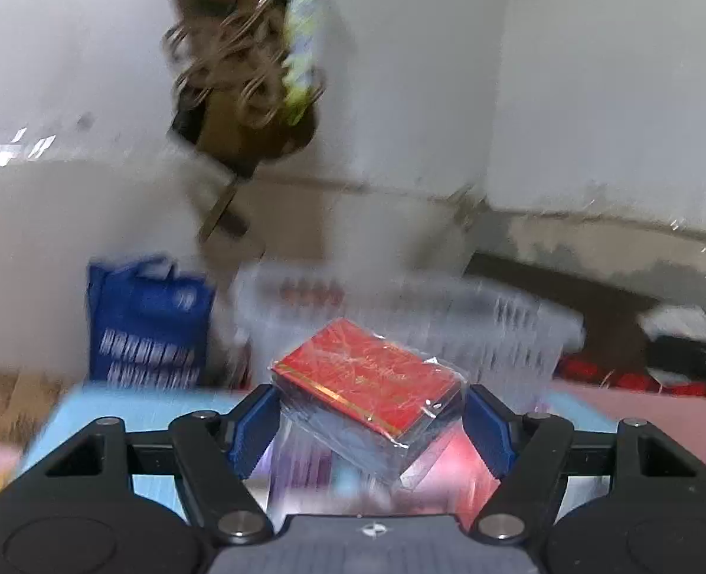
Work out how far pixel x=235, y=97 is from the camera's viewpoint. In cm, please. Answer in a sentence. The photo places pixel x=235, y=97 at a depth of 68.7cm.
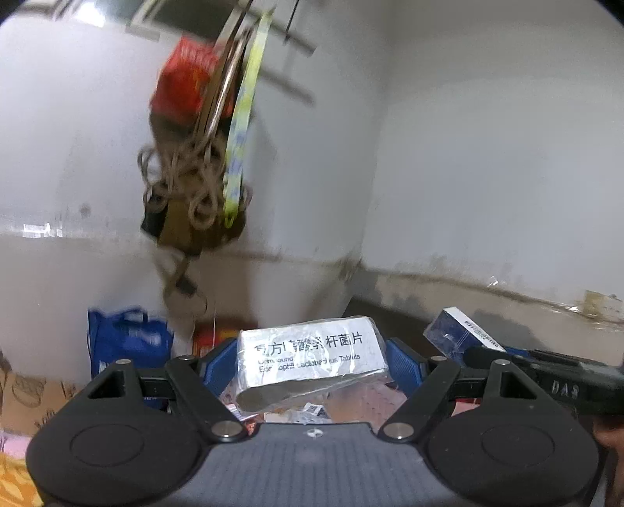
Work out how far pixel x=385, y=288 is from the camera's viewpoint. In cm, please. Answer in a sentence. The photo places pixel x=385, y=288 at a depth of 133.6cm.
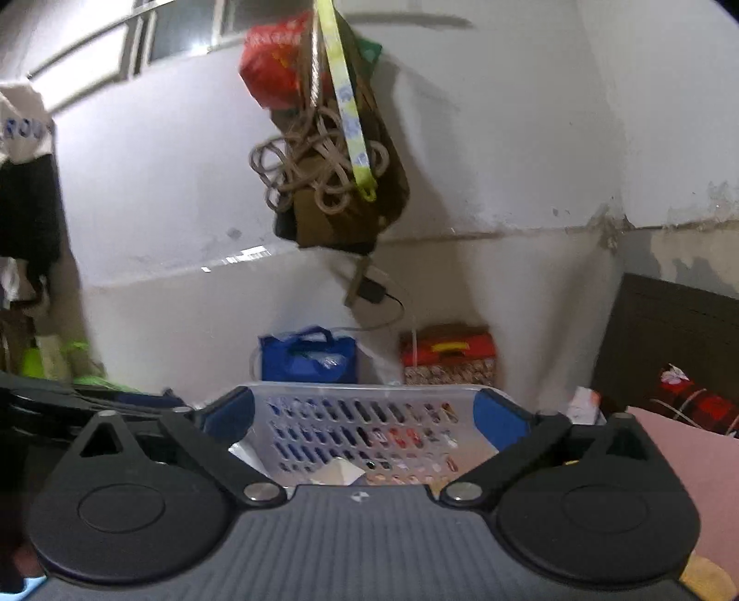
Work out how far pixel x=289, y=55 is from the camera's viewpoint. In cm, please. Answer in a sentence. The photo places pixel x=289, y=55 at a depth of 61.4cm.
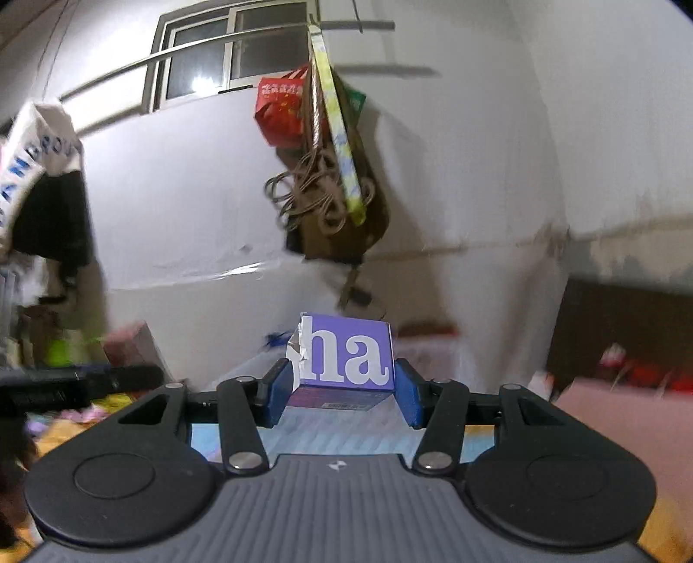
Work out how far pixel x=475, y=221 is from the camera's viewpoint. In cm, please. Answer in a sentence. The photo places pixel x=475, y=221 at a depth of 104.5cm.
